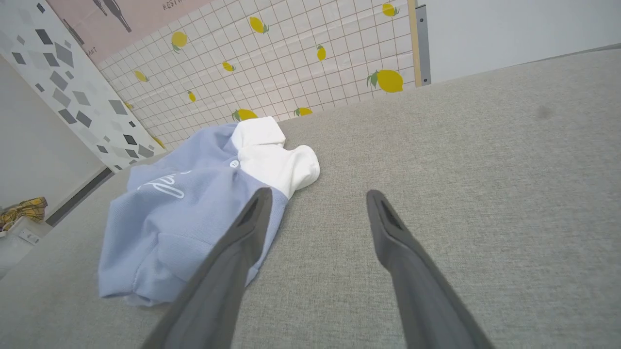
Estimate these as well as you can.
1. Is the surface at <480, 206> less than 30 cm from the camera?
Yes.
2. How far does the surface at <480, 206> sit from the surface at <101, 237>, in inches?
~18.0 in.
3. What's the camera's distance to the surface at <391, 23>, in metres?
~0.728 m.
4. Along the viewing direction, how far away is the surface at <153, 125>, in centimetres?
~118.8 cm.
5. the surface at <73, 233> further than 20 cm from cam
Yes.
